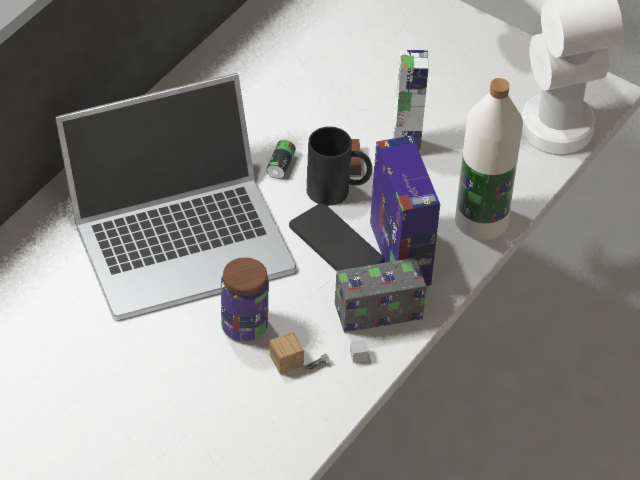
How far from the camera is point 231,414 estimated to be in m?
3.21

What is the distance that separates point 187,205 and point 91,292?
231mm

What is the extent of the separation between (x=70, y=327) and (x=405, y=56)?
2.290 ft

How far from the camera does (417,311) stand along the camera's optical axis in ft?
10.93

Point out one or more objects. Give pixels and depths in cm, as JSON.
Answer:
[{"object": "box", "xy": [404, 205], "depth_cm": 324.6}, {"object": "mug", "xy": [332, 166], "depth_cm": 343.3}]

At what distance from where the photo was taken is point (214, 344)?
330.2cm

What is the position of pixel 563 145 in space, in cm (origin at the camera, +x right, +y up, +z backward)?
(41.2, 16.0, -358.0)

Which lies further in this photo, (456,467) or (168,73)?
(456,467)

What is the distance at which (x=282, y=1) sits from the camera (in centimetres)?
383.0

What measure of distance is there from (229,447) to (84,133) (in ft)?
1.90

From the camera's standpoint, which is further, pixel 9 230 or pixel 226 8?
pixel 226 8

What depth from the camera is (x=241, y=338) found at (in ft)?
10.81

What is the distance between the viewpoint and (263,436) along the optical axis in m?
3.19

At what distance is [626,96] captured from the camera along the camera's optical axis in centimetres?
369.8

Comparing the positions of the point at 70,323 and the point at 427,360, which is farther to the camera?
the point at 427,360

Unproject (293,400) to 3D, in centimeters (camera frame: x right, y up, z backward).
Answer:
(-4.0, -24.5, -323.5)

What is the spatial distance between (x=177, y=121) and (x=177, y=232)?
18.0cm

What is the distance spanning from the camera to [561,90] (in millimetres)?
3520
